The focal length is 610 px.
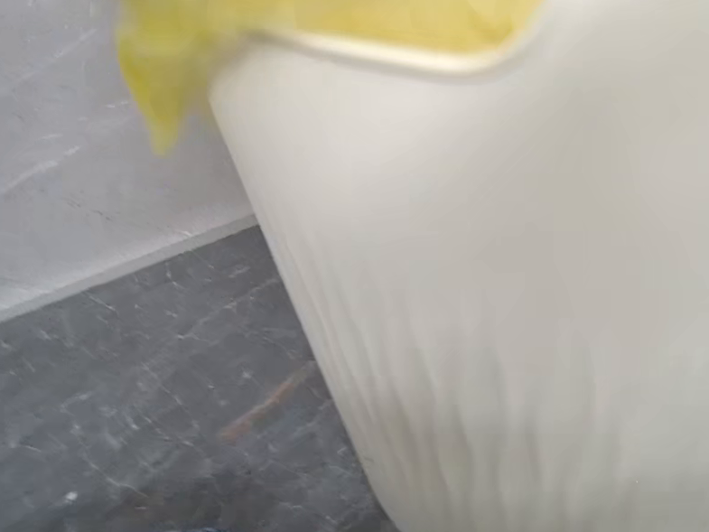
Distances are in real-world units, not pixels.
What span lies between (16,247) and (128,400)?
15.8cm

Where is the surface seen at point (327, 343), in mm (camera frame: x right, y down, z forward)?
(-7, 23, 189)

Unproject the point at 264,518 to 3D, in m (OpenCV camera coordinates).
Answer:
(-0.044, 0.121, 0.310)

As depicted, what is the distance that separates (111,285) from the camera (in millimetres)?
460

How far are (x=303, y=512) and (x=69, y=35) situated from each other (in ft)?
0.998

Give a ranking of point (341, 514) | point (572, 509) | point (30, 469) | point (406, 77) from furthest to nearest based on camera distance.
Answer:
point (30, 469) → point (341, 514) → point (572, 509) → point (406, 77)

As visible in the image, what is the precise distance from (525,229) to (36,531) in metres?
0.326

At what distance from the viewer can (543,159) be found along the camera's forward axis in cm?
9.6

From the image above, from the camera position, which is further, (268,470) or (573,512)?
(268,470)

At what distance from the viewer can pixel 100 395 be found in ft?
1.282

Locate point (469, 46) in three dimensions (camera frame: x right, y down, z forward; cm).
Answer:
(1.7, -2.9, 8.9)

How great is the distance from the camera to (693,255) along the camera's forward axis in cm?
10.3

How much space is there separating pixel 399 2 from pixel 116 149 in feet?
1.319

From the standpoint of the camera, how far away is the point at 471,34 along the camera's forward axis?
0.088 meters

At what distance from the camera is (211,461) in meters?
0.341

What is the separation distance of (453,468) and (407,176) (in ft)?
0.359

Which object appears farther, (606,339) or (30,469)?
(30,469)

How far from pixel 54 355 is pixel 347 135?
370 mm

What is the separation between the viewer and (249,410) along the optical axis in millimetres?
361

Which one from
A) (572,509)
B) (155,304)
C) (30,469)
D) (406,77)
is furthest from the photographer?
(155,304)

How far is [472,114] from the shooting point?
0.095m

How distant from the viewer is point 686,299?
11.1 cm
